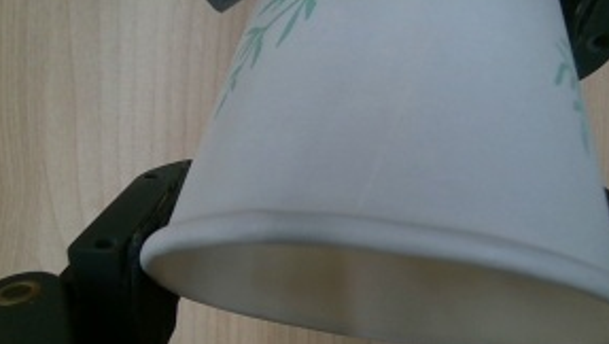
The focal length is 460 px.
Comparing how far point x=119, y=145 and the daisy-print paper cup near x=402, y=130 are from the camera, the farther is point x=119, y=145.
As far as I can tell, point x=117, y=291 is 6.5cm from the camera.
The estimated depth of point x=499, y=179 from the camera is 4.8cm.
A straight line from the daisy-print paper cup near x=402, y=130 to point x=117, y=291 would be 4.6cm long.
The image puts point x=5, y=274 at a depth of 18.2cm.
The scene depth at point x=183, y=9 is 18.8cm.
